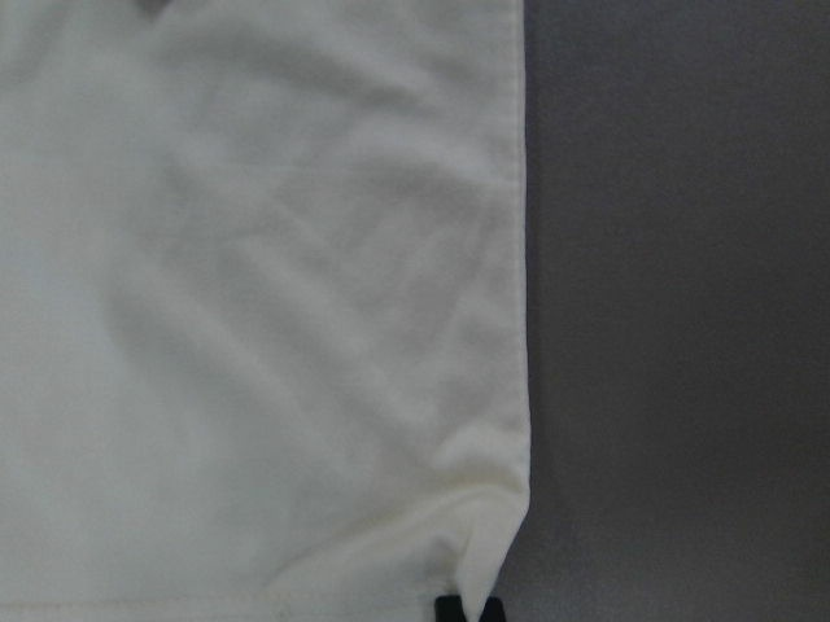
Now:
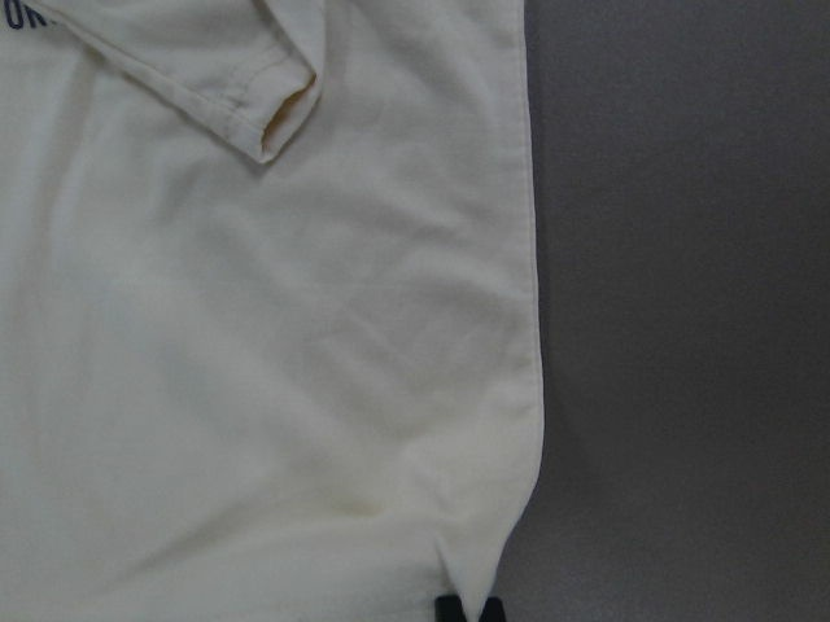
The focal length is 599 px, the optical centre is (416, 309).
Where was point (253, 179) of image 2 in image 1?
[146, 17]
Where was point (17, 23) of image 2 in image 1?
out of view
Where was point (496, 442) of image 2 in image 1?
[466, 376]
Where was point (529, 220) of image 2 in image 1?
[518, 83]
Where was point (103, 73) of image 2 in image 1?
out of view
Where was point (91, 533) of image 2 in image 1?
out of view
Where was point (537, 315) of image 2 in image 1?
[524, 212]
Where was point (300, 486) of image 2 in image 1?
[213, 430]
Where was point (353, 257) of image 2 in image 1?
[282, 128]
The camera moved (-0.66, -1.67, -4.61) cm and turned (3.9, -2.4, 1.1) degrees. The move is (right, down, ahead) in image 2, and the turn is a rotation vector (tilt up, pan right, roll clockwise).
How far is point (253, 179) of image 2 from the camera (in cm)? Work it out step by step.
Same point in image 1: (146, 17)
Lens distortion: small
With the camera's turn undone = (146, 17) rotated by (-3.9, 2.4, -1.1) degrees = (178, 75)
Disparity in y = 75 - 179 = -104 px
Pixels from centre = 75 - 309 = -234 px
Depth = (focal length * move down - pixels from centre * move ahead) / disparity = (599 * (-1.67) - (-234) * (-4.61)) / (-104) = (-1000.33 - 1078.74) / (-104) = -2079.07 / (-104) = 20.0 cm
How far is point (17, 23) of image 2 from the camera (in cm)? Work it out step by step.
Same point in image 1: out of view, so can't triangulate
Depth by eye ≈ 20.0 cm
